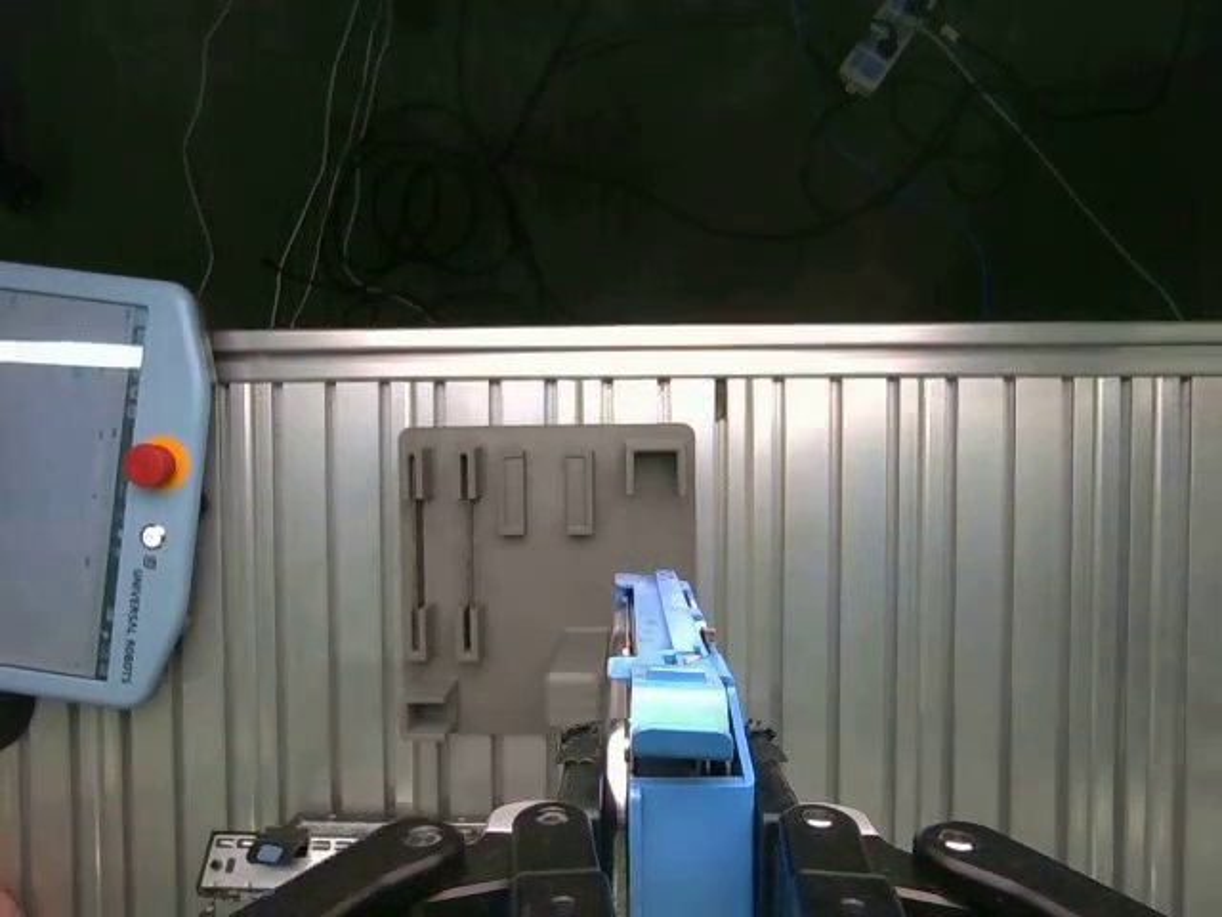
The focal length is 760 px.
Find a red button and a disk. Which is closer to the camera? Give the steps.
Red button: at (147, 465), depth ≈ 48.8 cm
Disk: at (682, 767), depth ≈ 13.0 cm
Comparison: 13.0 < 48.8
Closer: disk
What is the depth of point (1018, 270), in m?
1.33
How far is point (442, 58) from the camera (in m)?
1.36
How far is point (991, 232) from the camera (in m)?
1.32
